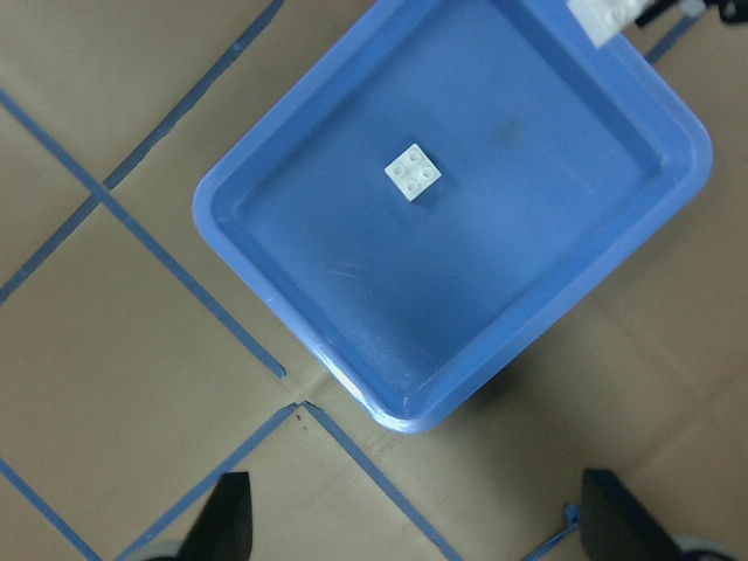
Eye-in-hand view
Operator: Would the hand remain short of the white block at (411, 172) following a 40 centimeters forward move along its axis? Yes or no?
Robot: no
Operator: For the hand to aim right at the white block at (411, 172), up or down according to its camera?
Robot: up
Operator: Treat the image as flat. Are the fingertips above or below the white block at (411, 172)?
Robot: below
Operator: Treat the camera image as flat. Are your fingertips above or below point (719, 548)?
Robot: above
